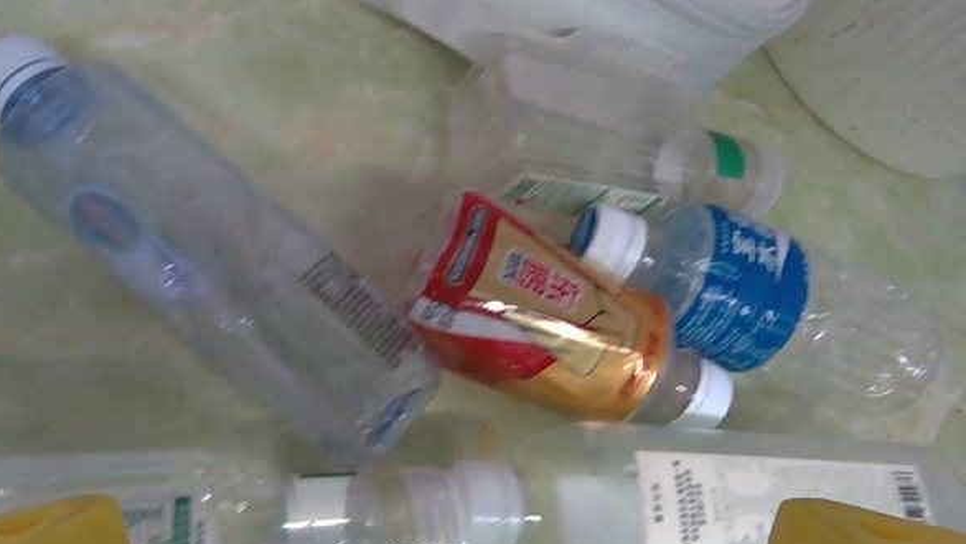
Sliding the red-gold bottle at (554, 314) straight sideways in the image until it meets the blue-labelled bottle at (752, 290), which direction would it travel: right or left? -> right
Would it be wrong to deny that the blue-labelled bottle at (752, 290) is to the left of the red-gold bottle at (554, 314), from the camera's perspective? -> no
